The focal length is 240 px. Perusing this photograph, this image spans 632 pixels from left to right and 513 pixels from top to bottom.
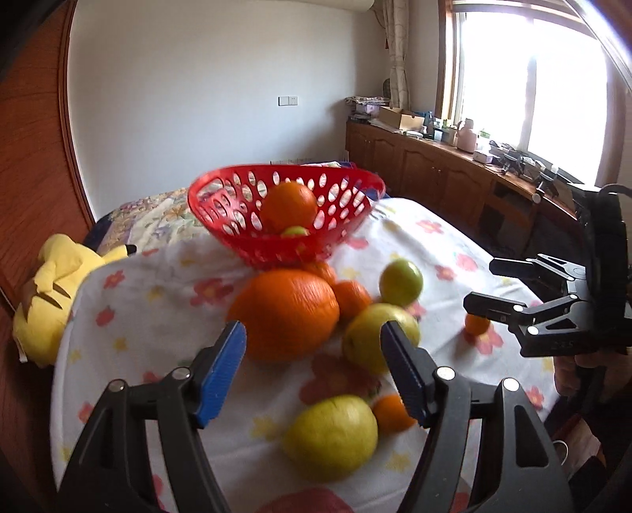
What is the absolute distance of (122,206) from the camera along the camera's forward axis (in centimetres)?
103.8

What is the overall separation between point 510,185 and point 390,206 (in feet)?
3.225

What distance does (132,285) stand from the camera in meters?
0.273

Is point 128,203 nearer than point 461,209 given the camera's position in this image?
Yes

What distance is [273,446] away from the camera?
0.145m

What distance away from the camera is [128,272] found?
11.51 inches

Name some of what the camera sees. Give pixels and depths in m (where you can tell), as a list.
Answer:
- yellow plush toy [59, 292]
- wooden cabinet [454, 174]: 1.221 m
- red perforated basket [351, 220]: 0.225 m
- small green fruit [295, 232]

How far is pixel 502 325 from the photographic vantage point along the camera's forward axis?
0.231m

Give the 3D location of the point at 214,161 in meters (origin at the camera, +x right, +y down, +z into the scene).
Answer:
(-0.858, -0.851, 1.832)

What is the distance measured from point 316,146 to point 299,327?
2265 millimetres

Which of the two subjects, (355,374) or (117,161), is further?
(117,161)

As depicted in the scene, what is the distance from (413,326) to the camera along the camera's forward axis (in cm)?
18.0

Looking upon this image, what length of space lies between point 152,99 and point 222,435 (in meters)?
2.150

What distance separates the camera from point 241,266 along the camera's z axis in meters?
0.315

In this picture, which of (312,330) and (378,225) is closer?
(312,330)

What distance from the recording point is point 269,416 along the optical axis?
166 mm

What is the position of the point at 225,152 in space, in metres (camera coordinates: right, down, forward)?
(-0.758, -0.927, 1.832)

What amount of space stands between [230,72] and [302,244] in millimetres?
2009
